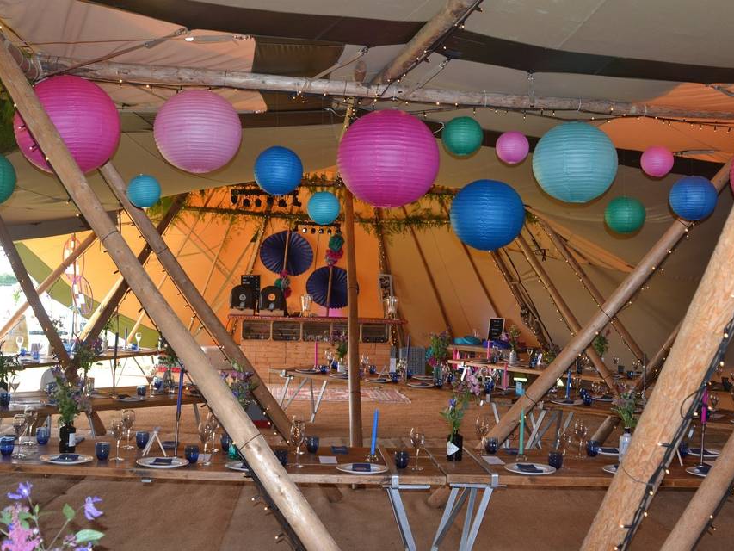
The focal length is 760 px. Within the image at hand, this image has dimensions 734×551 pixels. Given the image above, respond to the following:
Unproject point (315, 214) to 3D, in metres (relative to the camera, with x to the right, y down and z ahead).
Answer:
(-0.37, -0.44, 5.50)

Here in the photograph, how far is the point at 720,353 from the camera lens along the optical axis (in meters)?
2.36

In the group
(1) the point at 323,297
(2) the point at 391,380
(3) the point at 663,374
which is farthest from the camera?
(1) the point at 323,297

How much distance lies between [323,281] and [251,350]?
1.91 meters

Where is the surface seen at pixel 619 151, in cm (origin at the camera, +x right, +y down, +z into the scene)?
(204, -100, 622)

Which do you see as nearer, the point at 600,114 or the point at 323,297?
the point at 600,114

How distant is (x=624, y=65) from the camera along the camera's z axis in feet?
14.5

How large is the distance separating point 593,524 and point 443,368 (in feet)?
17.5

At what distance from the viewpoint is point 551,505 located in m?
5.93

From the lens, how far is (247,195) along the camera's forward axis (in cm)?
1166

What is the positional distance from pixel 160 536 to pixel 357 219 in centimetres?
854

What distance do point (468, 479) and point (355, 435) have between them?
110 inches

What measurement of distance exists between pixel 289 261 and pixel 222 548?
9.39m

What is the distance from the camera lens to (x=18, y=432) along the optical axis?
13.5 ft

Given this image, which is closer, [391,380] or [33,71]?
[33,71]

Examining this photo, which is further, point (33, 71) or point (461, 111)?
point (461, 111)

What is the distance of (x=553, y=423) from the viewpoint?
31.3ft

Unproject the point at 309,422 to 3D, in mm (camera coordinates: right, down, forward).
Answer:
(-700, 1781, 9264)

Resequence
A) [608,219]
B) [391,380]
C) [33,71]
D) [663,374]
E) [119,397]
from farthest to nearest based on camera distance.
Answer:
[391,380] → [119,397] → [608,219] → [33,71] → [663,374]

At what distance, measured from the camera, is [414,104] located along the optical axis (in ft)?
18.3

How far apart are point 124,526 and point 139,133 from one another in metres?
2.79

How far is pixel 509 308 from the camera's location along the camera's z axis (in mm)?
12989

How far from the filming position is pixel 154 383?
7362mm
